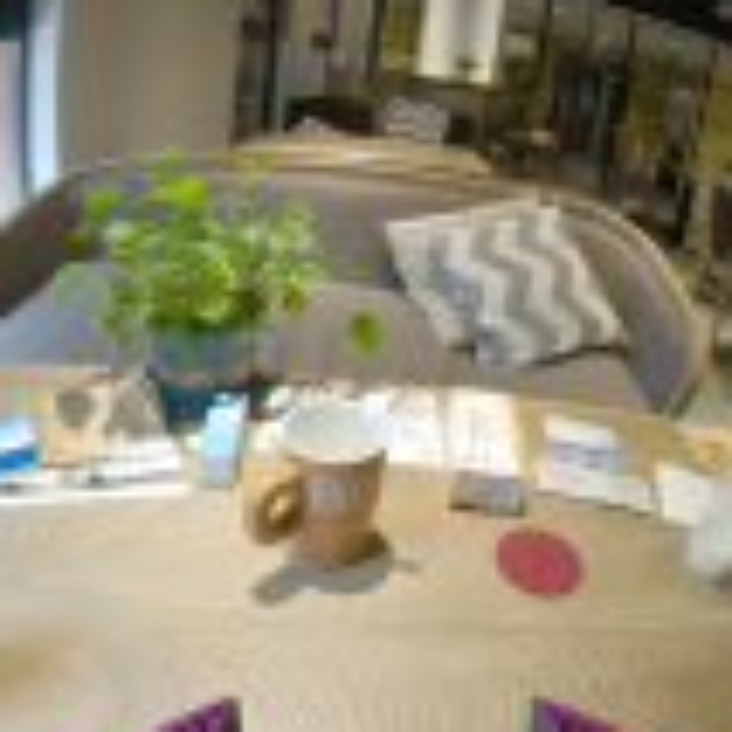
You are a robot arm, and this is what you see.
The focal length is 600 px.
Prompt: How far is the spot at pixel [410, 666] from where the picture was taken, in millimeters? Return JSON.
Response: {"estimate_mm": 429}

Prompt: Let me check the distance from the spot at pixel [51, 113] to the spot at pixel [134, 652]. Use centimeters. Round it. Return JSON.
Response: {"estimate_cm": 181}

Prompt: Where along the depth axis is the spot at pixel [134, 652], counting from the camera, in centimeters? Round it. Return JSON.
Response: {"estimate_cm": 41}

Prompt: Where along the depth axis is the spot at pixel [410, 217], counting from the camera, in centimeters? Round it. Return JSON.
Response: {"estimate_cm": 161}

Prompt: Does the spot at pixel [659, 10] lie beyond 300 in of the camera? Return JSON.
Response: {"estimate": false}

